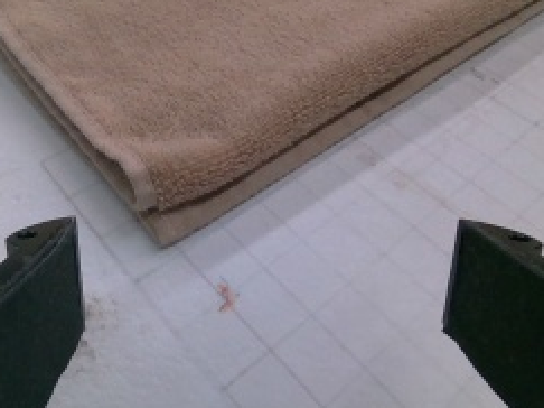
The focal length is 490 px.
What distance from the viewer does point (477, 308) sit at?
0.096 m

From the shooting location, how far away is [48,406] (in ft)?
0.436

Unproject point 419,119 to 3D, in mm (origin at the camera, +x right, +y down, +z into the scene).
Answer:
(70, -40, 243)

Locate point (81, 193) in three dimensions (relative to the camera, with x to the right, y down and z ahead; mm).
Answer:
(-75, -4, 184)

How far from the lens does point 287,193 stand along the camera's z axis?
20.0 centimetres

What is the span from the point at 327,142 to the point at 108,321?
12.2cm

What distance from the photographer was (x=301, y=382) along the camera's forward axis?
0.151 meters

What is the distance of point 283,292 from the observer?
0.170m

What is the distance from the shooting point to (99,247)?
17.0 cm

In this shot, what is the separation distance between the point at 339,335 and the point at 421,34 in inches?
5.86

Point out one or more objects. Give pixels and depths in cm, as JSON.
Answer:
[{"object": "towel", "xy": [269, 68], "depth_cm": 20.9}]

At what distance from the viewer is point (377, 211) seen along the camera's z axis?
0.660ft

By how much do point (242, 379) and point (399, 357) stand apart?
52mm

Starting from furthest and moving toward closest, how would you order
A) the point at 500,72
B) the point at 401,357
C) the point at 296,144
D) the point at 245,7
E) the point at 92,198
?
the point at 500,72
the point at 245,7
the point at 296,144
the point at 92,198
the point at 401,357

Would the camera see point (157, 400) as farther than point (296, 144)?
No

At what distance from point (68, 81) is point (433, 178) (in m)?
0.159

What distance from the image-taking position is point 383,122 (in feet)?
0.780

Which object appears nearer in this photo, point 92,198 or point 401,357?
point 401,357
